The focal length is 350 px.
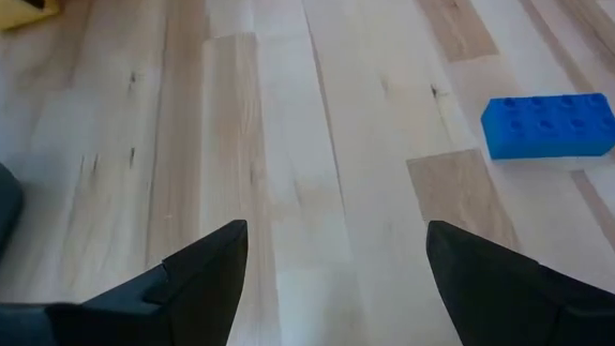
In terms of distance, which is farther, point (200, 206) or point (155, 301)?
point (200, 206)

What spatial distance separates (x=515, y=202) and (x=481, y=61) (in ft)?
0.365

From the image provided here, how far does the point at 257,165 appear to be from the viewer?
8.93 inches

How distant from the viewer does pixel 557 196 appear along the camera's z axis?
196 millimetres

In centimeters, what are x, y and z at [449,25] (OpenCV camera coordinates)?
(11.1, -11.6, 27.0)

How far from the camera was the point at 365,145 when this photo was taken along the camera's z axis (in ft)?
0.741

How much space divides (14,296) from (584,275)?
1.036ft

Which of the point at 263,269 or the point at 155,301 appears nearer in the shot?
the point at 155,301

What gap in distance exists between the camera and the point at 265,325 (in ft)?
0.589

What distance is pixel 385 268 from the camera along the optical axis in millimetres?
187

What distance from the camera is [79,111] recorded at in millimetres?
268

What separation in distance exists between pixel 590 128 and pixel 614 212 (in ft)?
0.159

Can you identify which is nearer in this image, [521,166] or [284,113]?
[521,166]

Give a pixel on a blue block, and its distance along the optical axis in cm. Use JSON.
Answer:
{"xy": [551, 125], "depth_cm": 19.4}

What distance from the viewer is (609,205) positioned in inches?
7.49

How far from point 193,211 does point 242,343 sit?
8.4 cm

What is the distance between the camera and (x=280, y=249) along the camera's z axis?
0.198m

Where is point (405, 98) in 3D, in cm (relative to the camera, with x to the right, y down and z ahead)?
(6.8, -5.2, 24.1)
